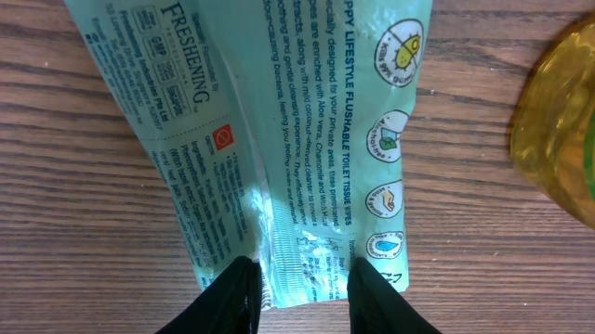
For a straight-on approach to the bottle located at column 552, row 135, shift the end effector 7.9 centimetres to the right and 4.1 centimetres up.
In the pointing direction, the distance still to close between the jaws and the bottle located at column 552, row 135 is 1.6 centimetres.
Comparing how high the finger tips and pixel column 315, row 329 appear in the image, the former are higher.
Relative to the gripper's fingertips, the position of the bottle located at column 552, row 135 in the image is higher.
